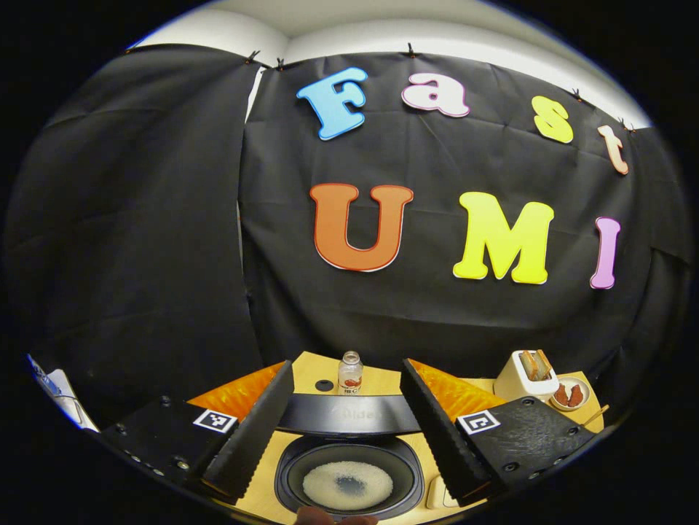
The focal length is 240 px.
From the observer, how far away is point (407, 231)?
0.662 metres

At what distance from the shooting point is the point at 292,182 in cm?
72.0

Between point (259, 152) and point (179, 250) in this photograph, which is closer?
point (179, 250)

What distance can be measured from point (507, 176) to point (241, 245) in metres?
0.933

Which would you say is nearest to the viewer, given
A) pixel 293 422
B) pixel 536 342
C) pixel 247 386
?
pixel 247 386

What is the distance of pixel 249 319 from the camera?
82.7 centimetres

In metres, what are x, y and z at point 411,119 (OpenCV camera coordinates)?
(0.190, -0.515, 0.585)

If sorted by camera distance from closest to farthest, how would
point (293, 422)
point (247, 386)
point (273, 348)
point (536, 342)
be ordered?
1. point (247, 386)
2. point (293, 422)
3. point (536, 342)
4. point (273, 348)

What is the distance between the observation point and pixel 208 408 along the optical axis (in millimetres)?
70

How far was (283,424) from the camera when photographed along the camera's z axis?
120 millimetres

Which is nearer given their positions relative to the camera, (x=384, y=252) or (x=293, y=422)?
(x=293, y=422)

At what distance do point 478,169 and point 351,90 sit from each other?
0.532 metres

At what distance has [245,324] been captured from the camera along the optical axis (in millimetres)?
812

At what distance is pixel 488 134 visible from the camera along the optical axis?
52.3cm

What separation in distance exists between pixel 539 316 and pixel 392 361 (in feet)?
1.753

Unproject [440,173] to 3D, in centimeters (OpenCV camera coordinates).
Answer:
(26.9, -30.1, 60.5)

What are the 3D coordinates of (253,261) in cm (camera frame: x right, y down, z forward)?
(-34.6, -0.5, 79.1)

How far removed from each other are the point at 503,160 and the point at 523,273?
40.6 centimetres

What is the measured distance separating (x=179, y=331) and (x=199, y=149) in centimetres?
67.0

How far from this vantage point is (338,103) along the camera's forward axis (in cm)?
62.4

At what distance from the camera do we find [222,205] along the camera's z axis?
67.0 cm

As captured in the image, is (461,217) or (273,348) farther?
(273,348)

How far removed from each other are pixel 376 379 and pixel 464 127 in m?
0.912
